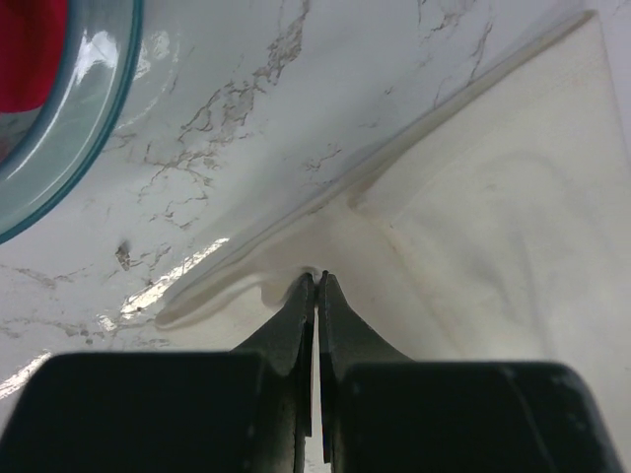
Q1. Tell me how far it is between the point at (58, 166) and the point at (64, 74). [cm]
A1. 2 cm

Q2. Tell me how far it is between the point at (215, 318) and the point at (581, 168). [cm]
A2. 21 cm

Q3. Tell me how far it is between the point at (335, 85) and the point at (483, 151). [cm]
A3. 8 cm

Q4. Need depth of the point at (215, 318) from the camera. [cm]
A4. 20 cm

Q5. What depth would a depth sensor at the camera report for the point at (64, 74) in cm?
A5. 8 cm

